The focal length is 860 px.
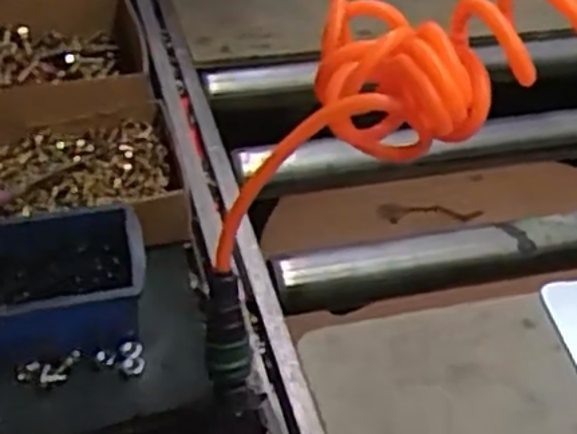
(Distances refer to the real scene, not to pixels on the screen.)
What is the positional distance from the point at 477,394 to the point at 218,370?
190mm

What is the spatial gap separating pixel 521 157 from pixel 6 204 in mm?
495

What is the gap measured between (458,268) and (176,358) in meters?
0.262

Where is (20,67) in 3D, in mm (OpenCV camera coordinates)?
(-233, -130, 741)

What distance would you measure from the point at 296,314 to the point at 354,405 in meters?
0.133

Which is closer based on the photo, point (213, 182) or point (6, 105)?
point (6, 105)

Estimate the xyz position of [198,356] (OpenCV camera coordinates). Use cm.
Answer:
(-5.7, 8.9, 55.0)

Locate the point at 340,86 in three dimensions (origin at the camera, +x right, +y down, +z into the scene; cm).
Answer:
(2.6, -6.5, 43.0)

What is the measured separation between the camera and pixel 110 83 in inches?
26.08

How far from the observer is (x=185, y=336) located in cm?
56.2

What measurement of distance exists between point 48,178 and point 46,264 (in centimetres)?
9.3

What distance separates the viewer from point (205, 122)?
785mm

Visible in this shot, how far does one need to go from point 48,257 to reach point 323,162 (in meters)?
0.300

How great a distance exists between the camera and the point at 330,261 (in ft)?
2.212

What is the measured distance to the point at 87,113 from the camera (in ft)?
2.183

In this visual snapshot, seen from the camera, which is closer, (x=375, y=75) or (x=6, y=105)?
(x=375, y=75)

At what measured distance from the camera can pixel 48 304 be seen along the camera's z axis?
51.0cm

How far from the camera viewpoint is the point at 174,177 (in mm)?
630

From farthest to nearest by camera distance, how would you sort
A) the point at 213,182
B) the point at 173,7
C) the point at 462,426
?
the point at 173,7 > the point at 213,182 > the point at 462,426

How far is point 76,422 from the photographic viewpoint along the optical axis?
51.4 cm

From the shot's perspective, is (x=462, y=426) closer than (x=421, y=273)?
Yes

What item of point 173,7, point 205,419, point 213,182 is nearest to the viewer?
point 205,419

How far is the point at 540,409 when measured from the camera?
0.562m
